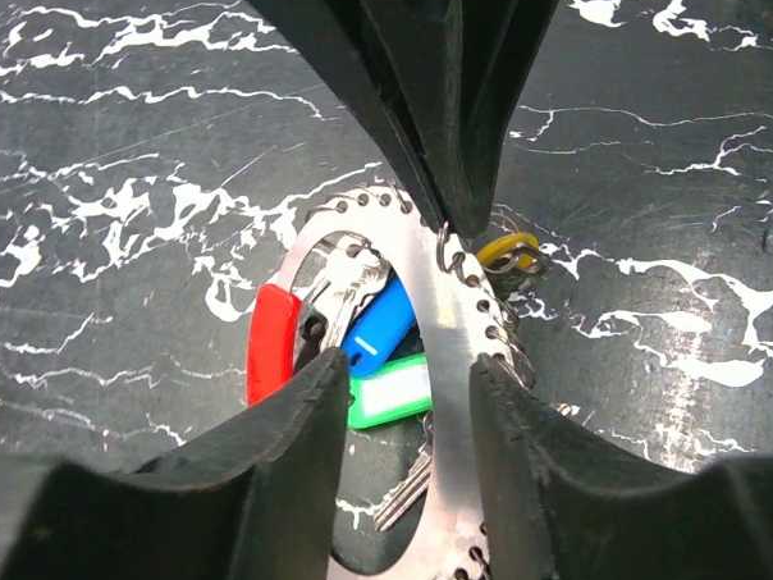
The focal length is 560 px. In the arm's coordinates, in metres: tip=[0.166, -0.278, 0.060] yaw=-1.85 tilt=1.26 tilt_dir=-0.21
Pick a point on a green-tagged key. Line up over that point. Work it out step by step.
Green-tagged key: at (390, 393)
Going straight down, the gripper lands at: (417, 370)
Offset right in the image: about -0.014 m
Offset up in the image: about -0.002 m
Image right, in the arm's axes = (cos(yaw), sin(yaw)) = (cos(-1.85), sin(-1.85)) = (-0.276, -0.961)
Image up, in the arm's axes = (-sin(yaw), cos(yaw)) = (0.961, -0.276)
Move = offset right * image right + offset up * image up = -0.014 * (-0.276, -0.961) + (-0.002) * (0.961, -0.276) = (0.002, 0.014) m
Target = tip + move = (0.166, -0.278) + (0.002, 0.014) = (0.168, -0.264) m
Distance to move = sqrt(0.002^2 + 0.014^2) = 0.014 m
Lined up already (within 0.02 m)? 0.014 < 0.02, so yes
